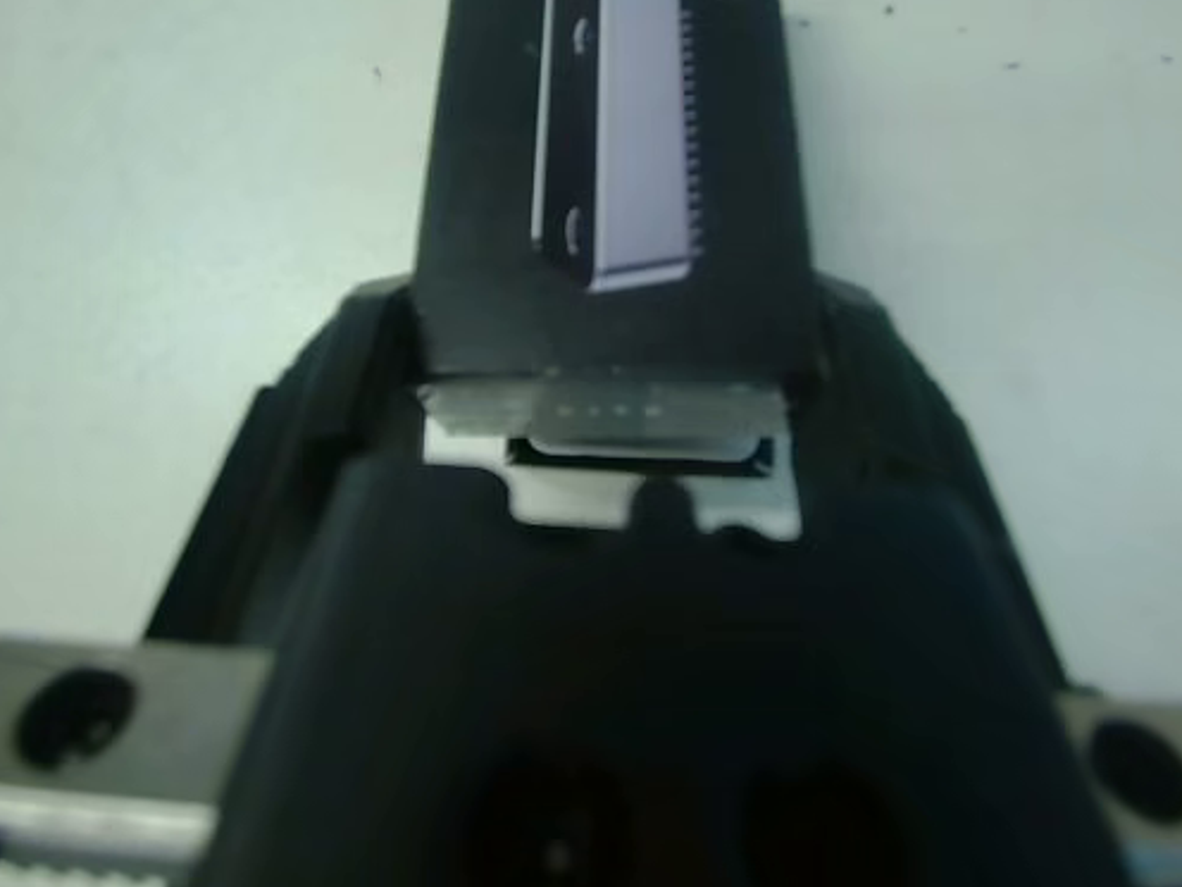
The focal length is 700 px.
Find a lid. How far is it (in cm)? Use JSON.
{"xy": [611, 129], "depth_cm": 10.4}
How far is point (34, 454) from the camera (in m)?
0.152
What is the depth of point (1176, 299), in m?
0.147
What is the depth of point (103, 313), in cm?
15.9
